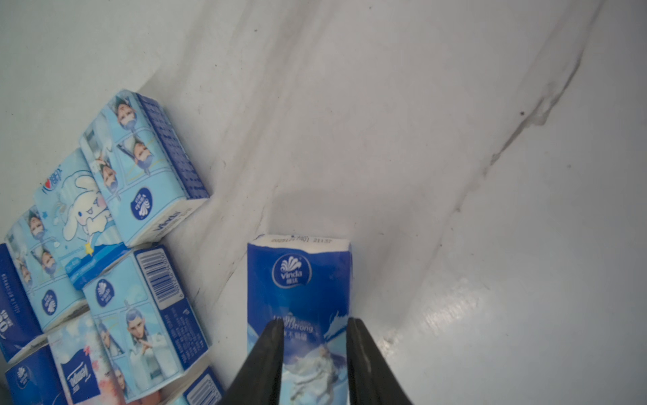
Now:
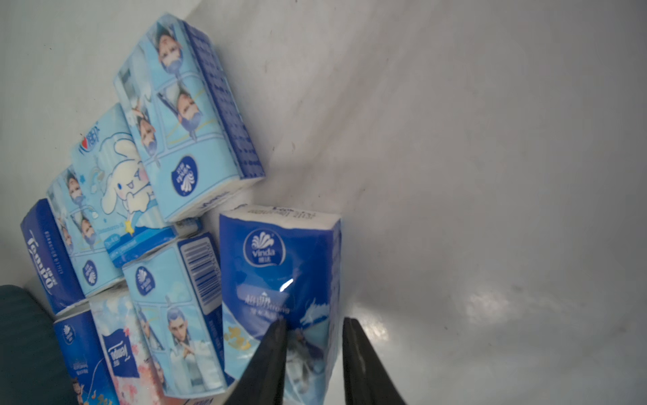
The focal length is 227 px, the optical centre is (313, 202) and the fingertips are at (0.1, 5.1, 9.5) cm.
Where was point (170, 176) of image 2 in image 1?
[129, 206]
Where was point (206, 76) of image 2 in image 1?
[156, 129]
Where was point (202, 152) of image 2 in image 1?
[155, 183]
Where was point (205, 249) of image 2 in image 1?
[159, 257]
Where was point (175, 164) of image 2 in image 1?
[133, 196]
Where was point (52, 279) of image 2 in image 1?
[6, 321]
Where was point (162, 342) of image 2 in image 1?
[122, 346]
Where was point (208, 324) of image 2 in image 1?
[164, 318]
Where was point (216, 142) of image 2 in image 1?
[166, 174]
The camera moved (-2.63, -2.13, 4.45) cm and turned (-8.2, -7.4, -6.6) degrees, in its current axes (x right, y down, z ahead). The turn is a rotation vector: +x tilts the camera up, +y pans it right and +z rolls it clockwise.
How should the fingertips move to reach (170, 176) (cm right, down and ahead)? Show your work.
Match in image 1: (129, 206)
Lens distortion: small, but non-square pixels can throw off triangulation
Depth by eye ~ 10.5 cm
Right of the camera = (x - centre x) * depth / focal length = (170 - 313) * 10.5 / 227 = -6.6 cm
Down from the camera = (y - centre y) * depth / focal length = (176 - 202) * 10.5 / 227 = -1.2 cm
Offset = (right, down, depth) - fingertips = (-6.6, -1.2, 10.5) - (0.1, 5.1, 9.5) = (-6.7, -6.3, 1.0) cm
Is that point where the fingertips would close? no
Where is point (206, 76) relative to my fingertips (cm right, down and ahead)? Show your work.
Match in image 1: (156, 129)
Lens distortion: small
Corrected for the turn = (156, 129) rotated by (8.2, 7.4, 6.6) degrees = (199, 82)
Disparity in x = 199 - 206 = -7 px, too small to triangulate
Depth by eye ~ 10.1 cm
Right of the camera ~ -4.8 cm
Down from the camera ~ -5.2 cm
Offset = (right, down, depth) - fingertips = (-4.8, -5.2, 10.1) - (0.1, 5.1, 9.5) = (-4.9, -10.3, 0.6) cm
Is that point where the fingertips would close? no
